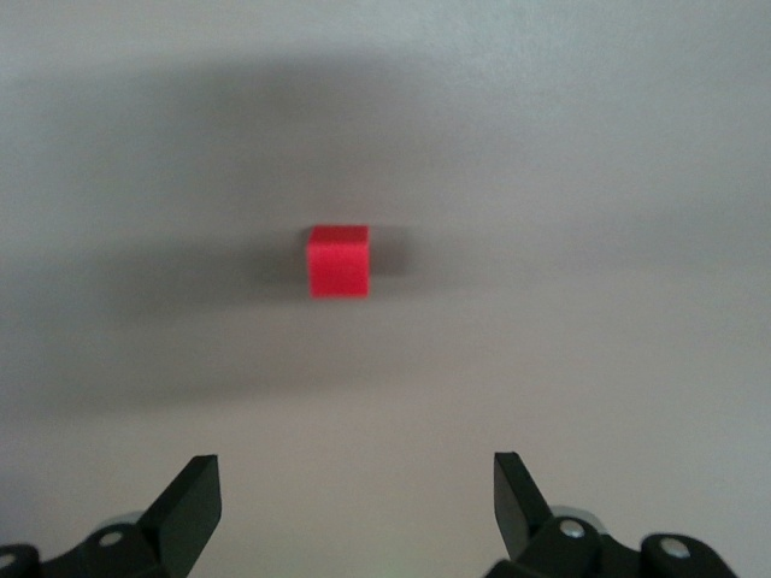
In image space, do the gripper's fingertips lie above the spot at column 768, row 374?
No.
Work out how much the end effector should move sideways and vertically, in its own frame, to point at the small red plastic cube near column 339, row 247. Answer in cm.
Left 1.6 centimeters, up 7.2 centimeters.
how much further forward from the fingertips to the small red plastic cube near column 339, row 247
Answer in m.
0.114 meters.
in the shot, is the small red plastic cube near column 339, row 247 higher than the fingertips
Yes.
